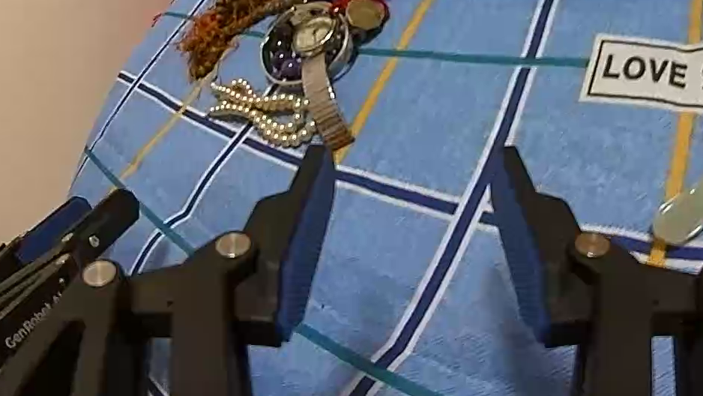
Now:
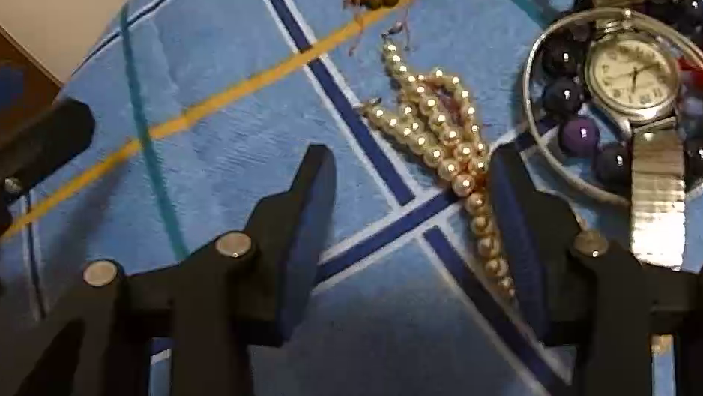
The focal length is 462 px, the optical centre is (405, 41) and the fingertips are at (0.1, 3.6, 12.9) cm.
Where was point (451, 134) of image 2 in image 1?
[243, 99]
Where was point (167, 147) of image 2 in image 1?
[130, 181]
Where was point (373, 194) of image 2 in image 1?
[220, 142]
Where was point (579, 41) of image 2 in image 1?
[288, 34]
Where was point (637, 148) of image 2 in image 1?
[304, 62]
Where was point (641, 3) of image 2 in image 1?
[304, 0]
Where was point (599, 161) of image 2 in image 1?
[298, 75]
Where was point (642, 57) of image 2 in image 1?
[318, 23]
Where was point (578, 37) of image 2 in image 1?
[285, 32]
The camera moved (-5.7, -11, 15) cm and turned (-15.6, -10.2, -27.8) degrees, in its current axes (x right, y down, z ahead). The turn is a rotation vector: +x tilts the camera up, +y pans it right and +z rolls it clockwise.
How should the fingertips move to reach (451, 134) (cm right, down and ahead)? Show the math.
In image 1: (243, 99)
Lens distortion: small
Without the rotation = (243, 99) rotated by (15.6, 10.2, 27.8) degrees = (347, -84)
Shift in y = -84 - 134 = -218 px
Pixels from centre = -84 - 41 = -125 px
Depth = (focal length · move down - pixels from centre · move ahead) / shift = (462 · (-11) - (-125) · 15) / (-218) = (-5082 - (-1875)) / (-218) = -3207 / (-218) = 14.7 cm
Right of the camera = (x - centre x) · depth / focal length = (451 - 405) · 14.7 / 462 = 1.5 cm
Down from the camera = (y - centre y) · depth / focal length = (134 - 41) · 14.7 / 462 = 3.0 cm
Offset = (right, down, depth) - fingertips = (1.5, 3.0, 14.7) - (0.1, 3.6, 12.9) = (1.4, -0.6, 1.8) cm
If I closed now, would that point be between the fingertips? no
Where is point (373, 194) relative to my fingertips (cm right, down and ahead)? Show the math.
In image 1: (220, 142)
Lens distortion: noticeable, but triangulation still works here
Without the rotation = (220, 142) rotated by (15.6, 10.2, 27.8) degrees = (313, -56)
Shift in y = -56 - 194 = -250 px
Pixels from centre = -56 - 41 = -97 px
Depth = (focal length · move down - pixels from centre · move ahead) / shift = (462 · (-11) - (-97) · 15) / (-250) = (-5082 - (-1455)) / (-250) = -3627 / (-250) = 14.5 cm
Right of the camera ≈ -1.0 cm
Down from the camera ≈ 5.0 cm
Offset = (right, down, depth) - fingertips = (-1.0, 5.0, 14.5) - (0.1, 3.6, 12.9) = (-1.1, 1.4, 1.6) cm
If I closed now, would that point be between the fingertips? maybe
